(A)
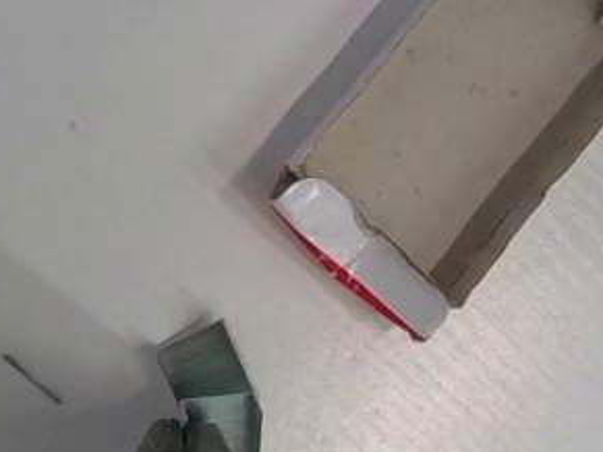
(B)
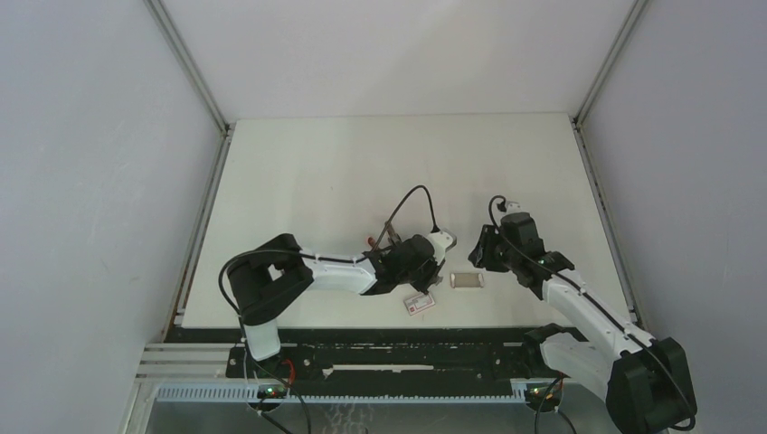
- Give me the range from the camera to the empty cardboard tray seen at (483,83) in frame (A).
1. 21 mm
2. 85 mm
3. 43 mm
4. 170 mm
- 4.
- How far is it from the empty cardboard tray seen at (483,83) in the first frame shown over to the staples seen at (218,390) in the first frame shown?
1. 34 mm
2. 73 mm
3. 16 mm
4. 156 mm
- 2.
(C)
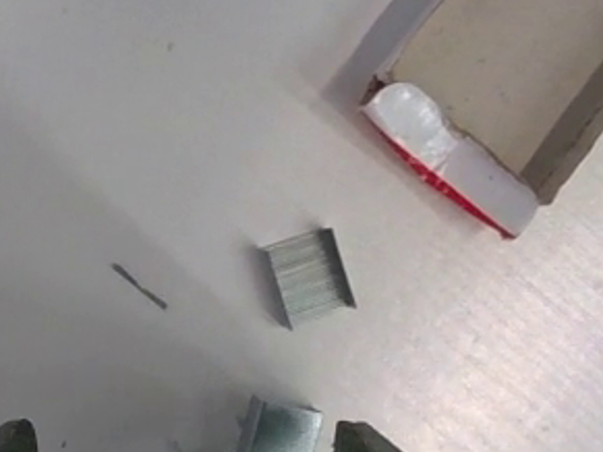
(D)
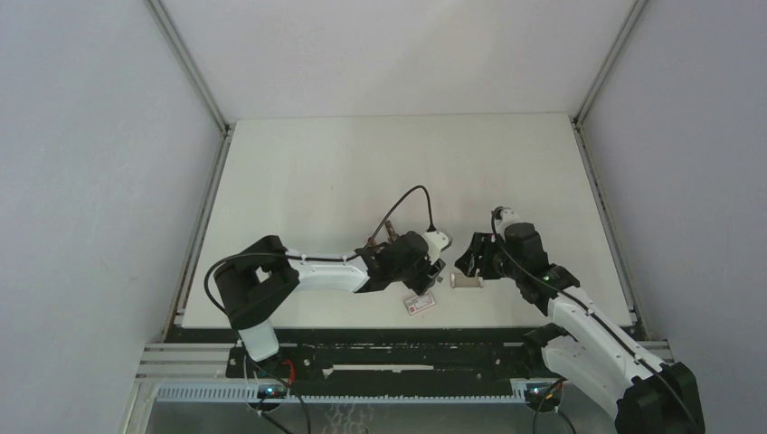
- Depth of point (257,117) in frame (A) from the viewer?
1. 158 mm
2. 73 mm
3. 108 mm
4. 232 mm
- 1.
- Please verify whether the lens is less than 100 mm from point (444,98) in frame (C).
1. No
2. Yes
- 1.
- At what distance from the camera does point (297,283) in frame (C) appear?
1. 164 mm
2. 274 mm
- 1.
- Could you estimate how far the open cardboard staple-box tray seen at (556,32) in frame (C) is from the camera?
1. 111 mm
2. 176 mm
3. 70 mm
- 2.
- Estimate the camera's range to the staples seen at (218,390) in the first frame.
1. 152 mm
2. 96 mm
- 1.
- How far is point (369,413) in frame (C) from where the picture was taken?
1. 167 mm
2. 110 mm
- 1.
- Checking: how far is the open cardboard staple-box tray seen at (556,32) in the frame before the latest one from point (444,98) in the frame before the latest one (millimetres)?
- 24 mm
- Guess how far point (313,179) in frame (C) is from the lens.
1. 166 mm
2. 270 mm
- 1.
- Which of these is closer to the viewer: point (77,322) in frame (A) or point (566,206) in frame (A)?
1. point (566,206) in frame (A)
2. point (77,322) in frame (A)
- 2.
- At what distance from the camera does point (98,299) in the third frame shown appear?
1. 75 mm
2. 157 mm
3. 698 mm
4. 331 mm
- 2.
